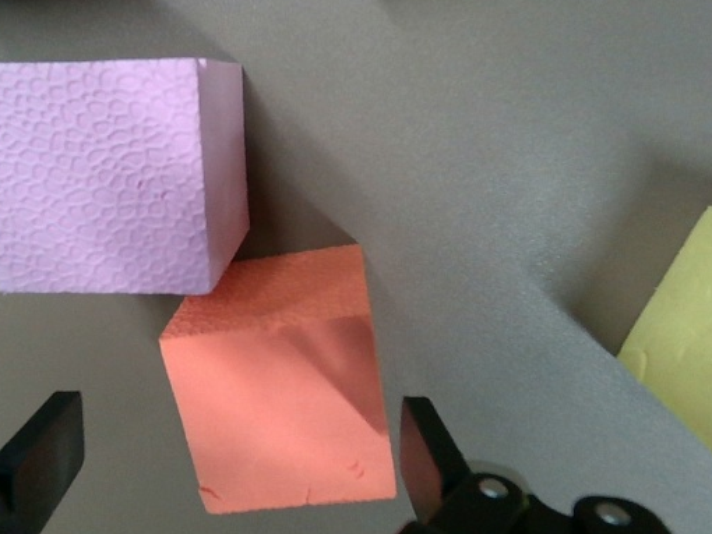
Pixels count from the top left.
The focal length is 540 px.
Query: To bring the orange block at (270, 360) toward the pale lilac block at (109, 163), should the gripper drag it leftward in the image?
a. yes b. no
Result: a
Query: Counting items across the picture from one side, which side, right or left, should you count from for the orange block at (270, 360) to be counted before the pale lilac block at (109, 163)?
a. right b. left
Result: a
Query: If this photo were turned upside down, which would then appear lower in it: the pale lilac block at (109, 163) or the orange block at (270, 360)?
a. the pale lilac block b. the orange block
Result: a
